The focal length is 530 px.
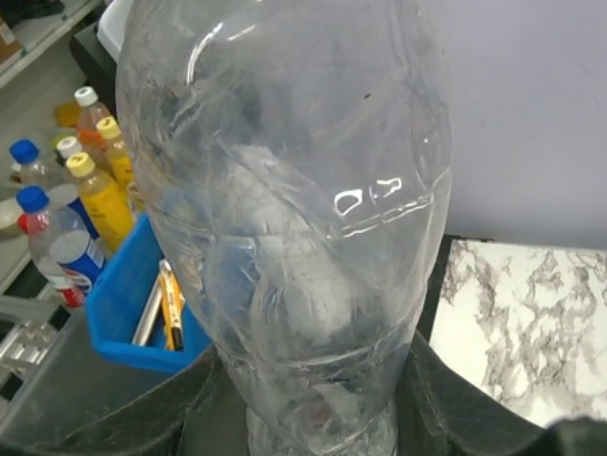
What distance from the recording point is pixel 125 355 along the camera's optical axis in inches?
26.55

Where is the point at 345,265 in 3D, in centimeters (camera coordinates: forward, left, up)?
(8.5, -0.7, -0.6)

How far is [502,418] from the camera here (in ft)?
0.245

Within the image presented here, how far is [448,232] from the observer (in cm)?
79.6

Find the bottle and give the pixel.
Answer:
(294, 192)

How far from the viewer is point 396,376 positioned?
0.112 m

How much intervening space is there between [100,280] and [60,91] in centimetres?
223.5

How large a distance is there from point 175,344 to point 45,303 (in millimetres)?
272

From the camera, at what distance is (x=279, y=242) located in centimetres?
8.1

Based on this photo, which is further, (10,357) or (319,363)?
(10,357)

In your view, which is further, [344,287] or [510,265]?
[510,265]

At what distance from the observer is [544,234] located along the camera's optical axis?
2.405ft

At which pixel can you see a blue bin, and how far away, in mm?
(138, 307), 761 mm

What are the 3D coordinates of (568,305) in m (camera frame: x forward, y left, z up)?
(0.634, -0.334, -0.097)

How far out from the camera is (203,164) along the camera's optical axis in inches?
3.09

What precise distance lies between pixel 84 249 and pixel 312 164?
0.695m

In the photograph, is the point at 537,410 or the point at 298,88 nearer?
the point at 298,88

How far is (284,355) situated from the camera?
0.309 feet

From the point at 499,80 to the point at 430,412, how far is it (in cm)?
59.5
